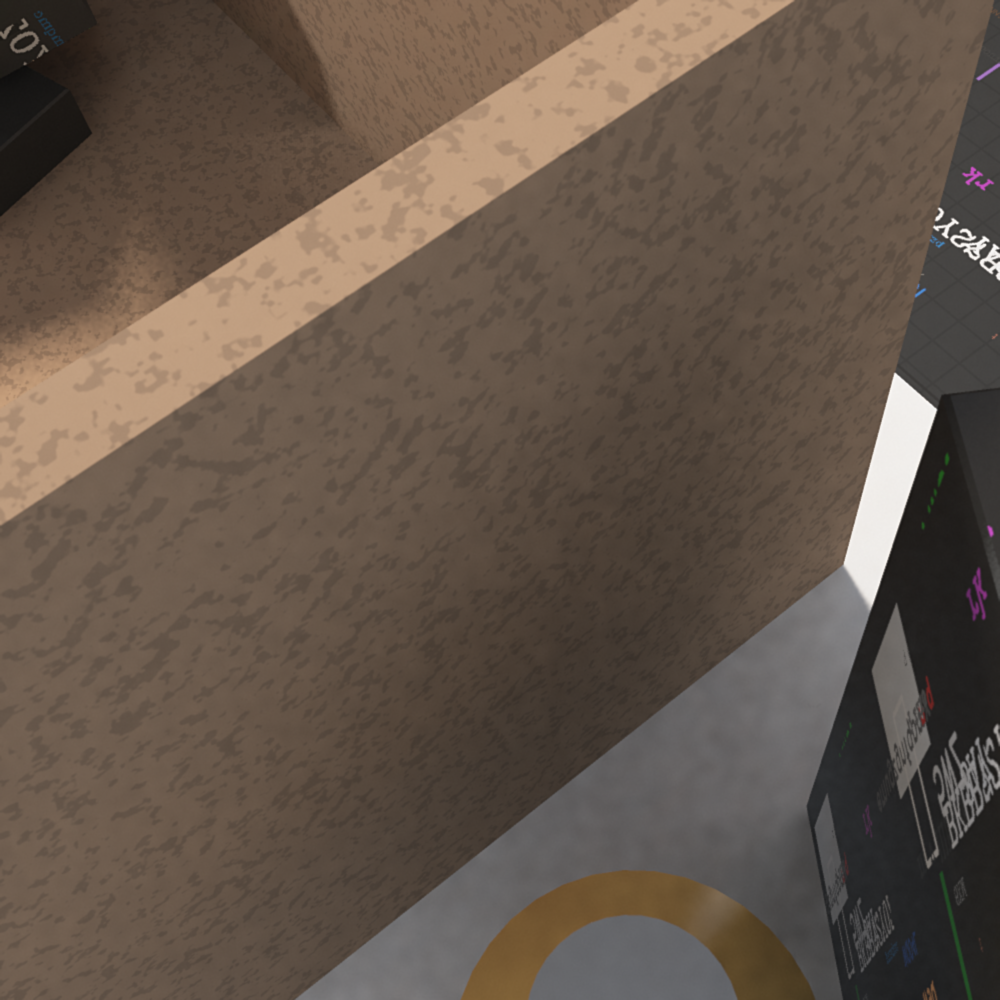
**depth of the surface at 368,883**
It's about 30.5 centimeters away.

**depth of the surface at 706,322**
It's about 21.6 centimeters away.

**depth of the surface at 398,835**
It's about 29.5 centimeters away.

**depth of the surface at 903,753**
It's about 22.1 centimeters away.

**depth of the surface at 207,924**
It's about 26.1 centimeters away.

